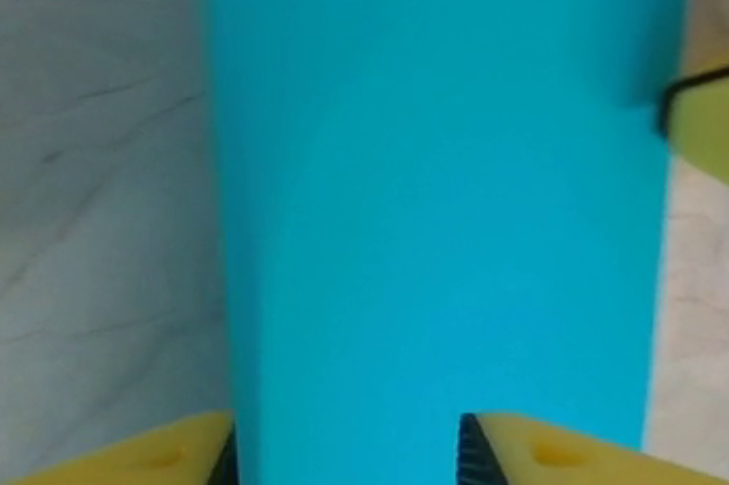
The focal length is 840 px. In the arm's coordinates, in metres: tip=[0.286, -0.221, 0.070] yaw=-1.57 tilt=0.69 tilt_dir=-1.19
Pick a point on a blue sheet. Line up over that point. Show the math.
Blue sheet: pixel (443, 1)
Where the gripper would land: (151, 303)
Error right in the picture: about 0.060 m
Error up in the picture: about 0.047 m
Picture right, in the arm's axes = (cos(yaw), sin(yaw)) = (cos(-1.57), sin(-1.57)) = (0.001, -1.000)
Picture up, in the arm's axes = (-sin(yaw), cos(yaw)) = (1.000, 0.001)
Move = error right * picture right + error up * picture up = 0.060 * (0.001, -1.000) + 0.047 * (1.000, 0.001) = (0.047, -0.060) m
Target = tip + move = (0.286, -0.221) + (0.047, -0.060) = (0.333, -0.281) m
Length of the move = sqrt(0.047^2 + (-0.060)^2) = 0.076 m
Lined up already (within 0.02 m)? 0.076 >= 0.02, so no
